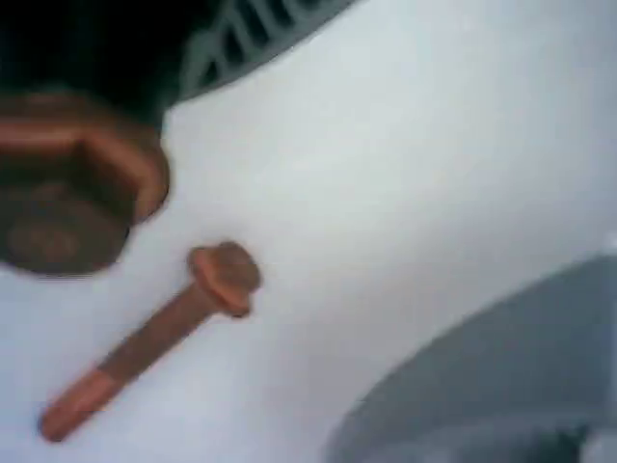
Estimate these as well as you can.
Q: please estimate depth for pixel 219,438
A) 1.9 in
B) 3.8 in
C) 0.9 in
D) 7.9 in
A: D)
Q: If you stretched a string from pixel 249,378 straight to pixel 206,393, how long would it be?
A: 0.8 in
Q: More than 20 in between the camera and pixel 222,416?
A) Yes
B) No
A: B)
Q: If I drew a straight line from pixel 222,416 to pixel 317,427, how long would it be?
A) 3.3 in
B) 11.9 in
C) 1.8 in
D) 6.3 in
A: C)
